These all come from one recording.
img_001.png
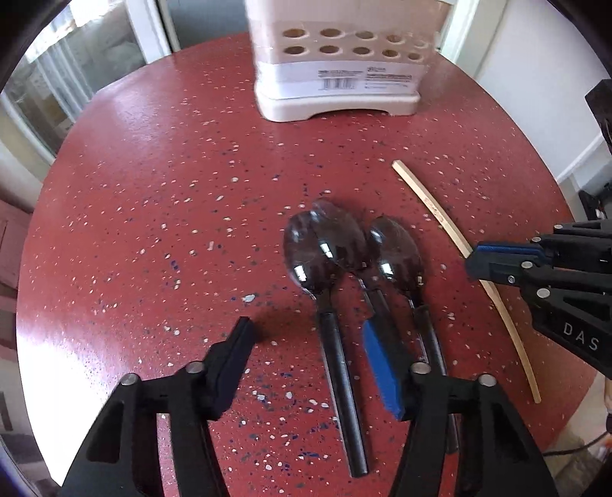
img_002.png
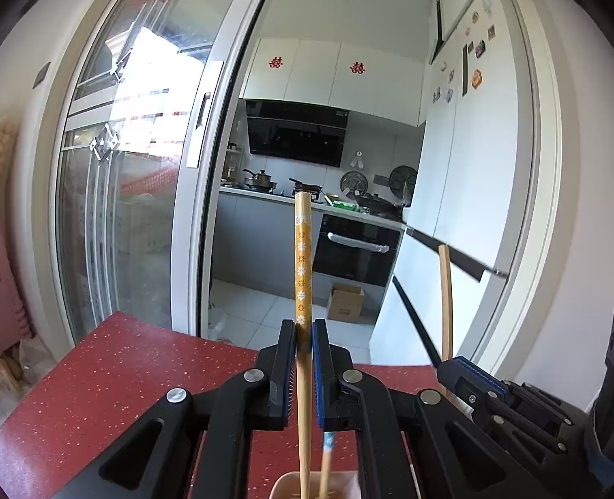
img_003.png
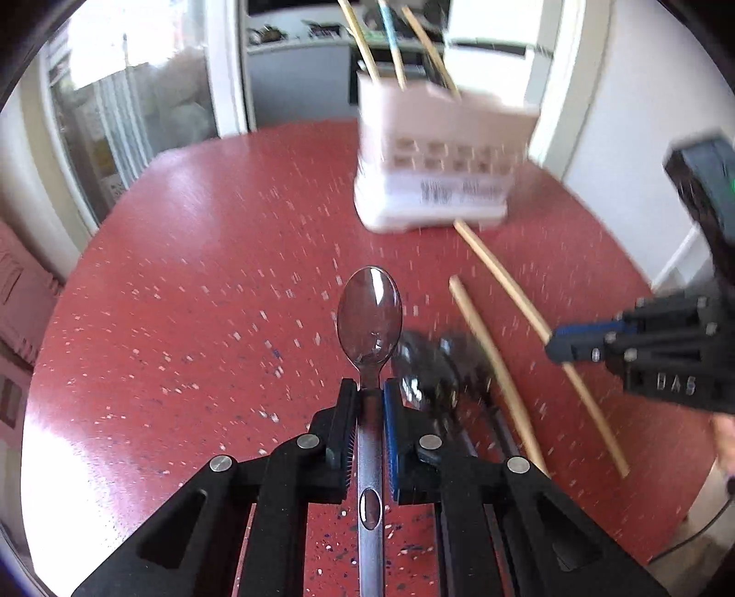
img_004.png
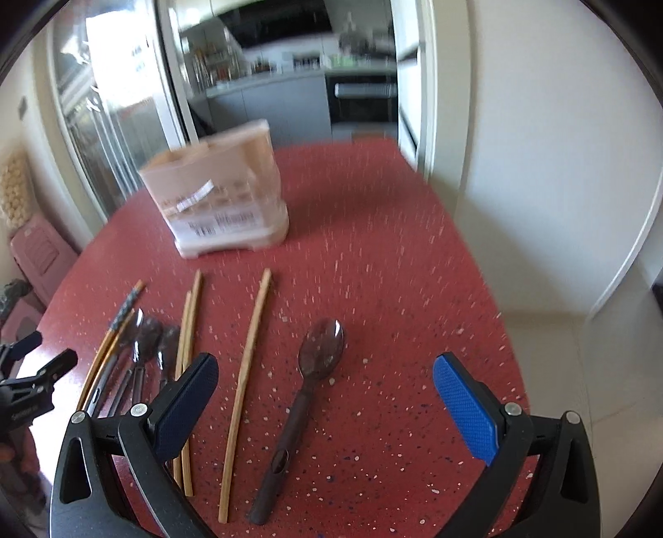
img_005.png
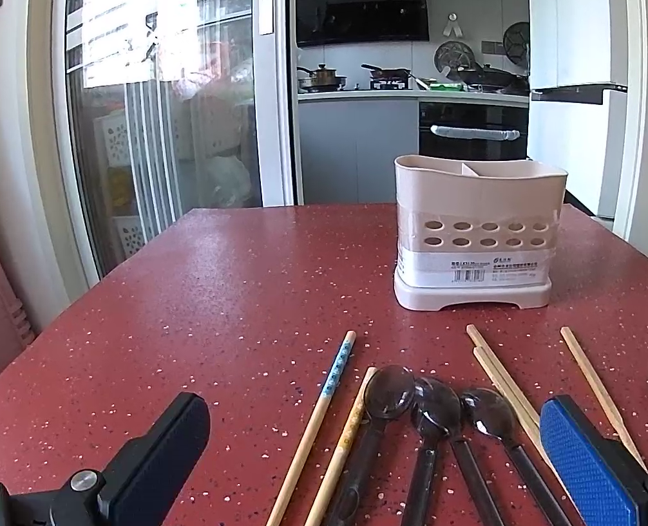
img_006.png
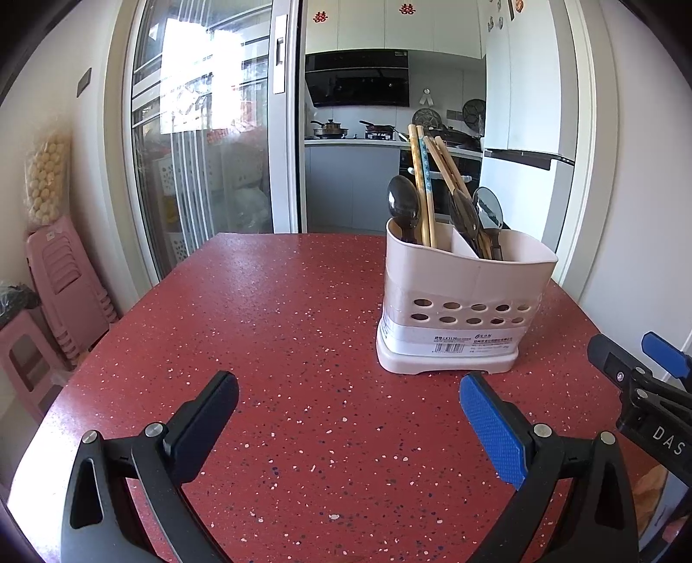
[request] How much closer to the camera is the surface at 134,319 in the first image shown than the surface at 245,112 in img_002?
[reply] 199.0 cm
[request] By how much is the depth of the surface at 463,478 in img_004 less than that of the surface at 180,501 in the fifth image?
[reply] 7.3 cm
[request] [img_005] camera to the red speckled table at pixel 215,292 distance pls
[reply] 42.8 cm
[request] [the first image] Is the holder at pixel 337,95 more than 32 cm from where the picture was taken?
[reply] no
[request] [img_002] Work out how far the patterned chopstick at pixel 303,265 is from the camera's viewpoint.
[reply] 13.0 cm
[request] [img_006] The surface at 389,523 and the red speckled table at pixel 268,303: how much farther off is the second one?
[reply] 22.2 cm
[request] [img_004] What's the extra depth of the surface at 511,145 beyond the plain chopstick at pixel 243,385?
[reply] 17.6 cm
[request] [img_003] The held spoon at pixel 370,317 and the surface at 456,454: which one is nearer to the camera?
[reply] the surface at 456,454
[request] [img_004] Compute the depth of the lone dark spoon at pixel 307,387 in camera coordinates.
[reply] 17.8 cm
